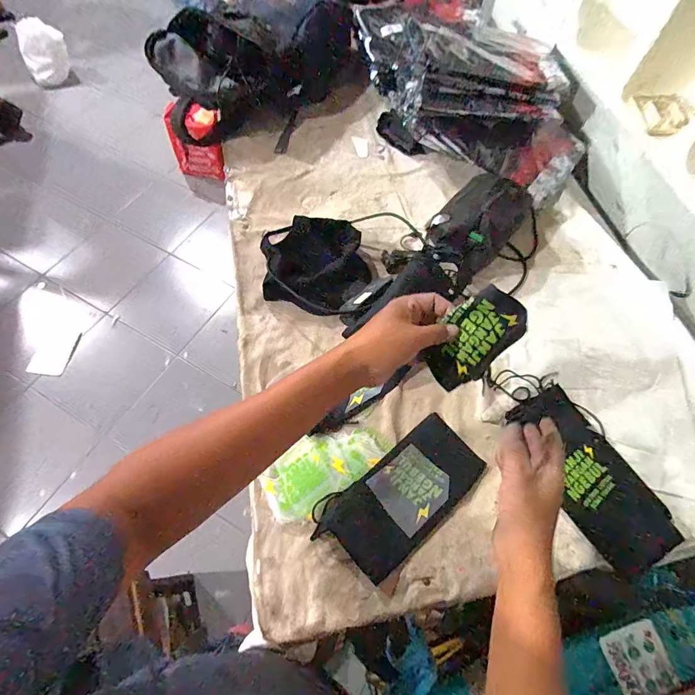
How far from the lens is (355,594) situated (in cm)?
44.3

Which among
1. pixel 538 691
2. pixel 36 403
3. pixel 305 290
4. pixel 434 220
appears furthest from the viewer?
pixel 36 403

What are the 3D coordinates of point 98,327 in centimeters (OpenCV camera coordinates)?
(-105.7, -8.4, 163.8)

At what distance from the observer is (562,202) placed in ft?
2.56

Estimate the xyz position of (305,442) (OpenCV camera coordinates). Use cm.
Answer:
(-5.7, 12.9, 52.6)

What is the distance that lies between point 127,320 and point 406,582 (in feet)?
5.36

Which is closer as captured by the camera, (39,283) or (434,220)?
(434,220)

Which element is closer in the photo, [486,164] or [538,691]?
[538,691]

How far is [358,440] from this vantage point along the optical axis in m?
0.53

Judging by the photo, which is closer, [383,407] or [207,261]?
[383,407]

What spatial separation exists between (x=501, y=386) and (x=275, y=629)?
429 mm

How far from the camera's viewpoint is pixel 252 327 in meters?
0.62

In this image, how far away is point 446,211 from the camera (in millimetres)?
713

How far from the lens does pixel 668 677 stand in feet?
1.89

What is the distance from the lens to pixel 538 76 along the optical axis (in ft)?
2.43

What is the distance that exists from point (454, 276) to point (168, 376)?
49.86 inches

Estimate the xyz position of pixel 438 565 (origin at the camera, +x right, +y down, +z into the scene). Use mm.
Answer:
(108, 261, 459)

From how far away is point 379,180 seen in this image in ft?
2.65

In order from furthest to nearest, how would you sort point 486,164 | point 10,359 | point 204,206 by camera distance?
point 204,206
point 10,359
point 486,164

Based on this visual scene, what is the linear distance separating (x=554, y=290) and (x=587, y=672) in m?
0.60

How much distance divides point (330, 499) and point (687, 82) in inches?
30.45

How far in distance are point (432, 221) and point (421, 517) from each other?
1.664 ft

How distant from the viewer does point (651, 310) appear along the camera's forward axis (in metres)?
0.64
